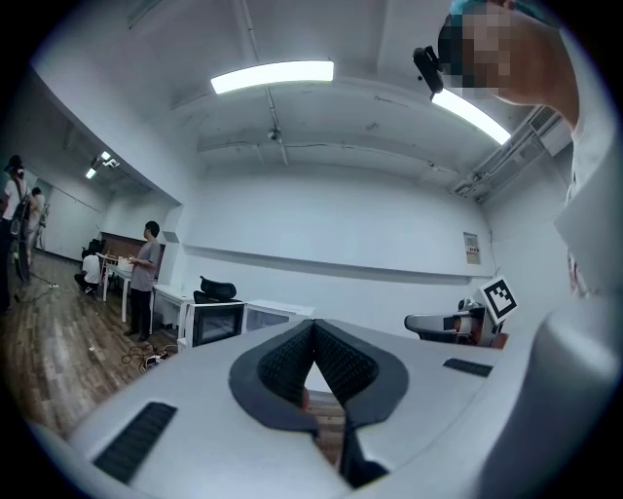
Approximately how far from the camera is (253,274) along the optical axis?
6.588 ft

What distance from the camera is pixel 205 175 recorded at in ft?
7.920

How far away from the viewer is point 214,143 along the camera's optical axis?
2012 millimetres

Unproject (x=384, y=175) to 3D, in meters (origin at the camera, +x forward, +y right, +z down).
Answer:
(2.142, 1.208, -1.205)

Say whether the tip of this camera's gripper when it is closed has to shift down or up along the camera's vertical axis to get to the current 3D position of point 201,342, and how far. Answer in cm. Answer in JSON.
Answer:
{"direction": "down", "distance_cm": 38.4}

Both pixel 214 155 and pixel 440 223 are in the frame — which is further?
pixel 214 155

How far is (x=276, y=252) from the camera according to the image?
6.247 ft

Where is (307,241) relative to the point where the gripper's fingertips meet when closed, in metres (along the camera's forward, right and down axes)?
(1.810, -0.072, -0.150)

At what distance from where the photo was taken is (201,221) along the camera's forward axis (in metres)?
2.128

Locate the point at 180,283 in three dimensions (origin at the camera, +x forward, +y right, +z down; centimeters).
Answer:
(196.7, -222.8, 58.7)

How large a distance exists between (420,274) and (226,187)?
3.439 meters

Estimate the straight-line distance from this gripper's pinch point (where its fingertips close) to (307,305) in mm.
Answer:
1877

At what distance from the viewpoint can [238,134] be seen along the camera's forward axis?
6.410ft

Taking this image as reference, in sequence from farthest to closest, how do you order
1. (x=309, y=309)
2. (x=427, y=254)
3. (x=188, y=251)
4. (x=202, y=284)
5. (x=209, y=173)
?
(x=209, y=173) → (x=188, y=251) → (x=427, y=254) → (x=202, y=284) → (x=309, y=309)

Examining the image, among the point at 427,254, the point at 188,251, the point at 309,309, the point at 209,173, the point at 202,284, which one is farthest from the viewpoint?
the point at 209,173

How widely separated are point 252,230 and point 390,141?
8.081 ft

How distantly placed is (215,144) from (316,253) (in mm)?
2611

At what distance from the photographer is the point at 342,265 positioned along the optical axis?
77.34 inches

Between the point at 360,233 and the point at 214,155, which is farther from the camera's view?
the point at 214,155

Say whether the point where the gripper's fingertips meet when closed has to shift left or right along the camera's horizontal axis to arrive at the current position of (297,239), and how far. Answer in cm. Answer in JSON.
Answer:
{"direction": "left", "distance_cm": 20.2}

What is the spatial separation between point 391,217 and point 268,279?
6.441 feet

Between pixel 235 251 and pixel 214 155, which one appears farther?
pixel 214 155

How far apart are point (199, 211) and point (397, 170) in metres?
3.481

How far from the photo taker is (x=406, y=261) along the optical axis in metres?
1.764

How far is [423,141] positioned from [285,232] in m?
2.486

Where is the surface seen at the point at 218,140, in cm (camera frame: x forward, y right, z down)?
(198.7, -165.0, -190.6)

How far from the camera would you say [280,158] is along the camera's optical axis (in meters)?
2.228
